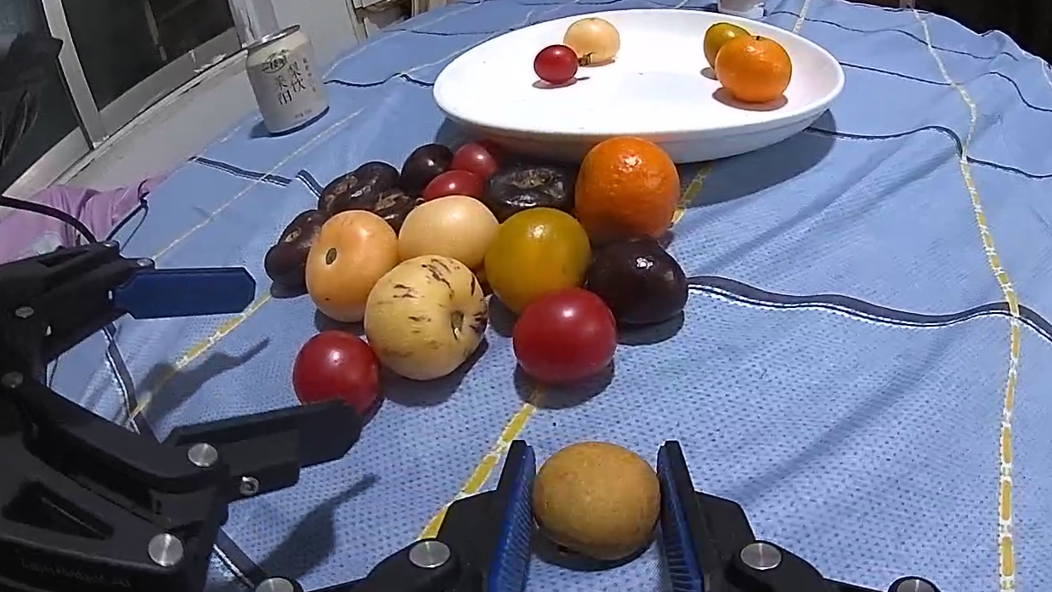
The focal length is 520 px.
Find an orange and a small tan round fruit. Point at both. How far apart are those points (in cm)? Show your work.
Orange: at (629, 180), depth ≈ 18.5 cm
Small tan round fruit: at (596, 495), depth ≈ 10.8 cm
Gap in the image plane ≈ 8.9 cm
Depth gap = 18.5 − 10.8 = 7.7 cm
Total distance = √(gap in the image plane² + depth gap²) = √(8.9² + 7.7²) = 11.8 cm
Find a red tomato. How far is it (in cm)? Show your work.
Position in the image: (568, 330)
Edge pixels: (513, 343), (615, 328)
Apparent span = √((615 − 513)² + (343 − 328)²) = 103 px
Actual span ≈ 3.1 cm
Distance from the camera = focal length × actual span ÷ apparent span = 520 × 3.1 ÷ 103 = 15.7 cm
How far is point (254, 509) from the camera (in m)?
0.134
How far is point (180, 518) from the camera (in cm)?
7.0
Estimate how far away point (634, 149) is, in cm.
19.1
